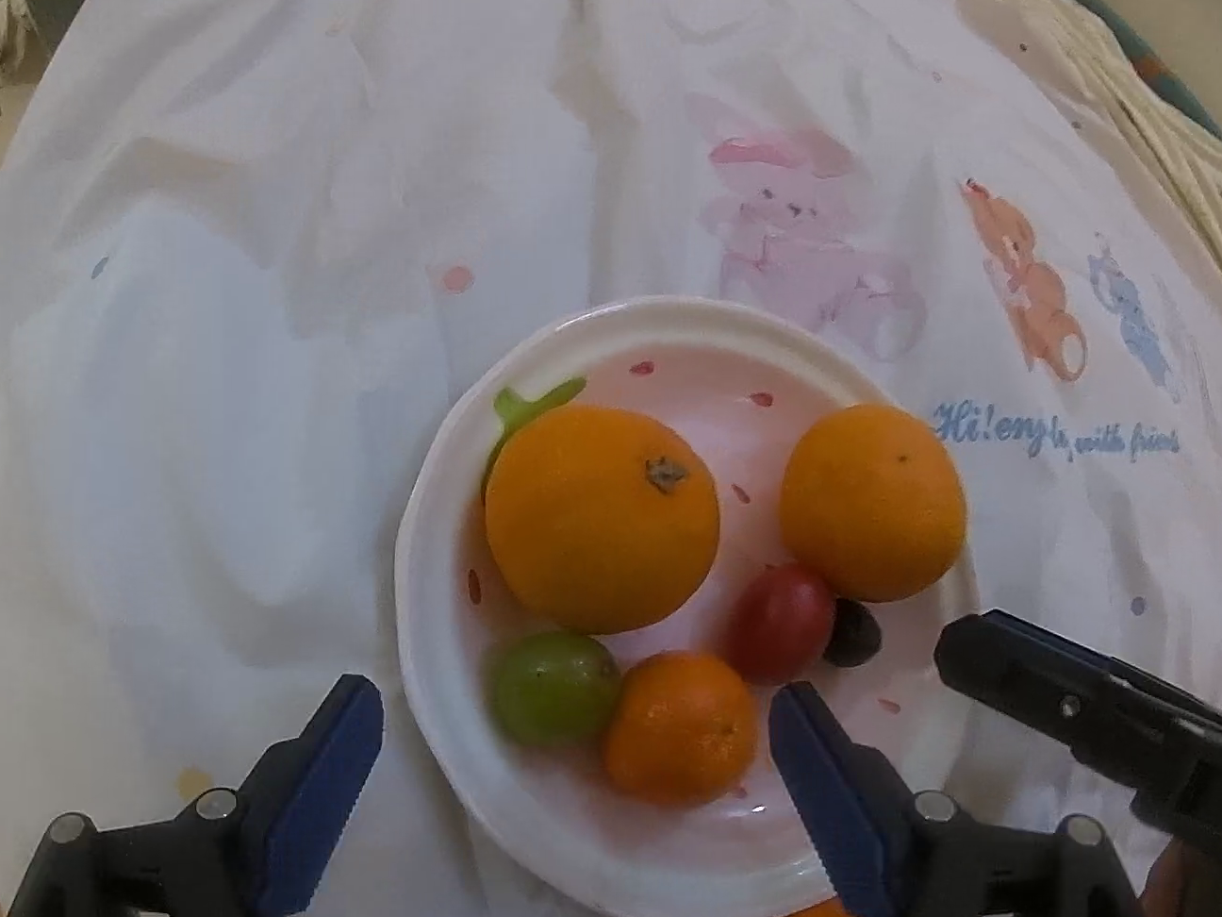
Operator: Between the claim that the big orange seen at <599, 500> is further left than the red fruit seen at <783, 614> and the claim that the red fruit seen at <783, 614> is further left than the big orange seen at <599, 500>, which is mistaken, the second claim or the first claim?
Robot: the second claim
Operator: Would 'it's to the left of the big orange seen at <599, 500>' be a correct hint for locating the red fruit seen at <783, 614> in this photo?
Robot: no
